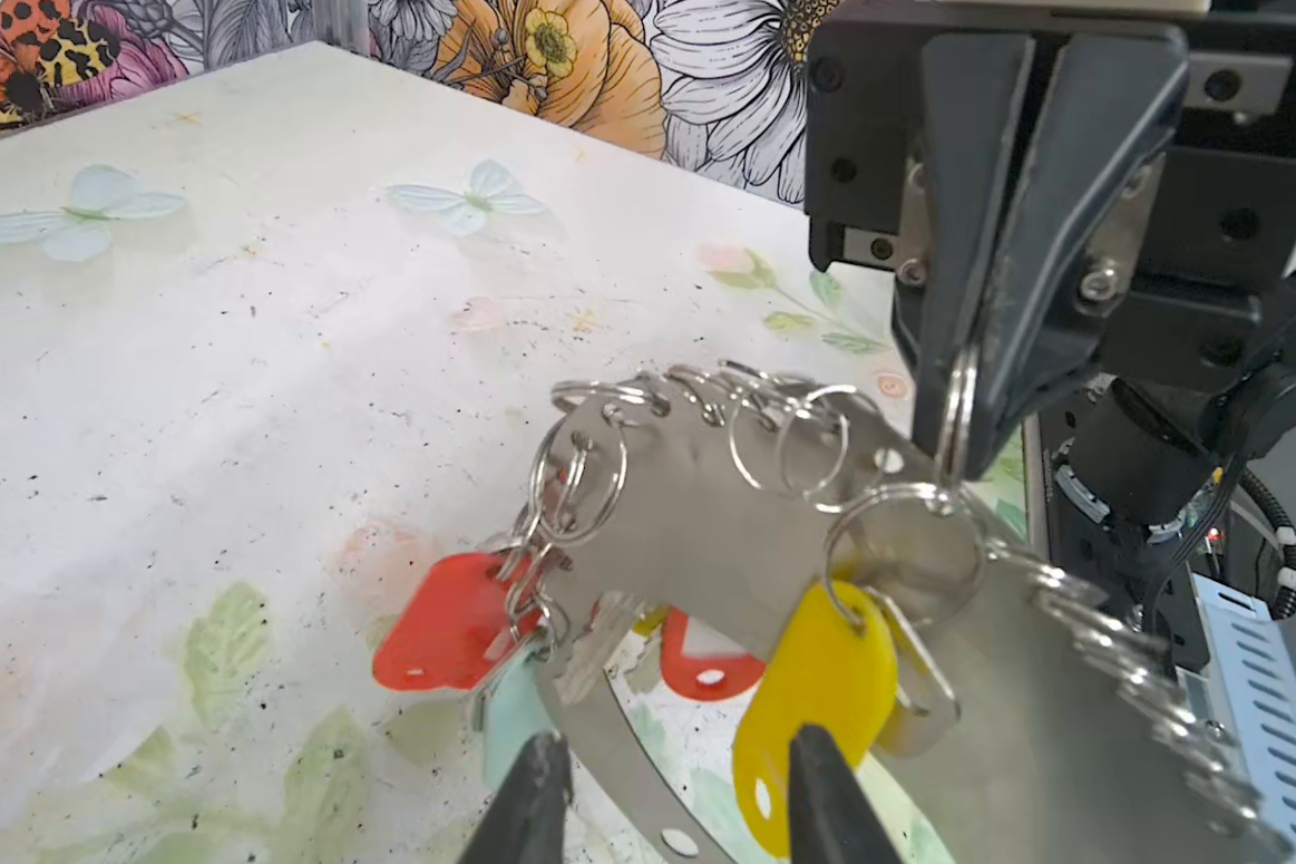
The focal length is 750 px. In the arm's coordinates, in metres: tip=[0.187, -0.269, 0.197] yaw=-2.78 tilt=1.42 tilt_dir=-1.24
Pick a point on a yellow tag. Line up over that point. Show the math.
Yellow tag: at (829, 682)
Where the gripper would land: below the picture
Offset right in the picture ≈ 0.025 m
Offset up in the picture ≈ 0.017 m
Picture right, in the arm's axes = (cos(yaw), sin(yaw)) = (cos(-2.78), sin(-2.78)) = (-0.935, -0.354)
Picture up, in the arm's axes = (-sin(yaw), cos(yaw)) = (0.354, -0.935)
Move = offset right · picture right + offset up · picture up = 0.025 · (-0.935, -0.354) + 0.017 · (0.354, -0.935) = (-0.017, -0.025) m
Target = tip + move = (0.187, -0.269) + (-0.017, -0.025) = (0.170, -0.294) m
Distance to move = √((-0.017)² + (-0.025)²) = 0.030 m
Lined up before the move (within 0.02 m)? 0.030 ≥ 0.02, so no
